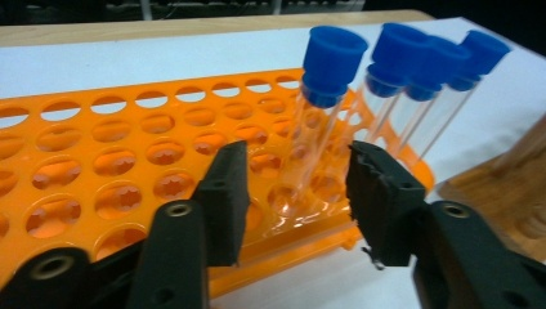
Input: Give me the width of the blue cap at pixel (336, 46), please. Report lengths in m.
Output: ~0.014 m
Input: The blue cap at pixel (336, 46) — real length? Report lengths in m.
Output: ~0.021 m
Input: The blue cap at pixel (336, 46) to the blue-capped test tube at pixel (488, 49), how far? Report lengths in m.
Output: ~0.069 m
